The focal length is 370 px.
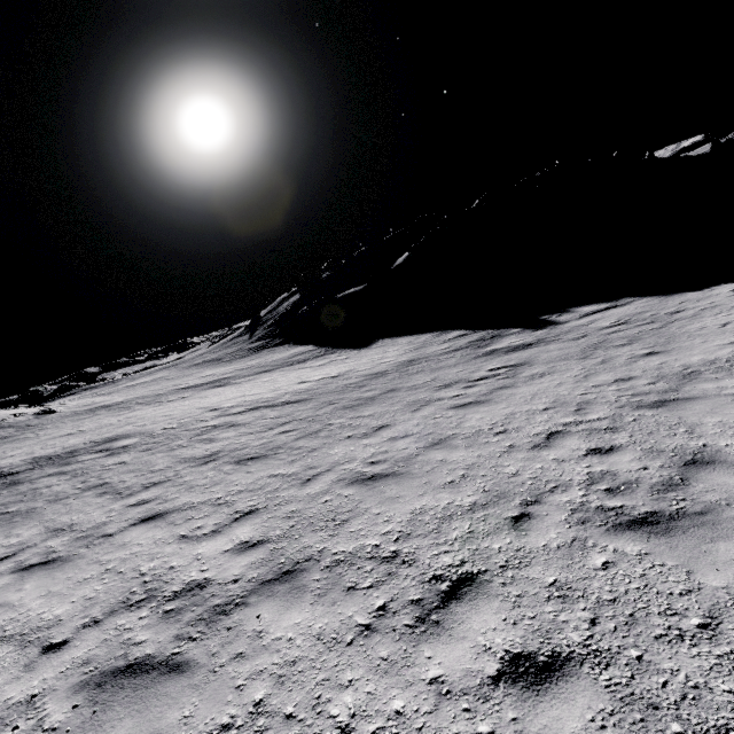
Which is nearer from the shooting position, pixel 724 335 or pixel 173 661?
pixel 173 661

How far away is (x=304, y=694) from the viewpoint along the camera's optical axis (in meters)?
3.13

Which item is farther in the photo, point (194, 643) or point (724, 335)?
point (724, 335)

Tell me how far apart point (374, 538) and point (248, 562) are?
181cm

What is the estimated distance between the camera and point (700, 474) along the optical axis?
4.87 metres

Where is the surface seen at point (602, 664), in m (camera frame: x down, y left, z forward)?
(2.30, -1.82, 2.84)

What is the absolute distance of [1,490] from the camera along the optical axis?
38.5 feet

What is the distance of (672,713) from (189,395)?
2671 centimetres

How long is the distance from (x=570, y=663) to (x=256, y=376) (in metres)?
26.2

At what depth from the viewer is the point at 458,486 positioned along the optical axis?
5.91m

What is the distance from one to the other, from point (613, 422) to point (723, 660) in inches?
192

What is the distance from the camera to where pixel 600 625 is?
3148 millimetres

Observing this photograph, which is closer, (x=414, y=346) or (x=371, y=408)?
(x=371, y=408)

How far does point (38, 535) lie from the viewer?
303 inches

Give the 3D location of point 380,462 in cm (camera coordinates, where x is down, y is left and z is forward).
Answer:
(196, -27, 750)

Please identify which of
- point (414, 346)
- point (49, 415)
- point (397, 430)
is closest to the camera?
point (397, 430)

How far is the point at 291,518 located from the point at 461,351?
13.6 metres

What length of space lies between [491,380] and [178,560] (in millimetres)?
9741

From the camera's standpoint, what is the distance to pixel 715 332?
10828 millimetres

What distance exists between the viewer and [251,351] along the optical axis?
46844 mm

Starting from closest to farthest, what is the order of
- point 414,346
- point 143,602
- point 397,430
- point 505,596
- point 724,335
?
point 505,596, point 143,602, point 397,430, point 724,335, point 414,346

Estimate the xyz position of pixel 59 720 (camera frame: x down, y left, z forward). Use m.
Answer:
(3.27, 2.85, 3.39)

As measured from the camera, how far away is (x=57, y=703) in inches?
141
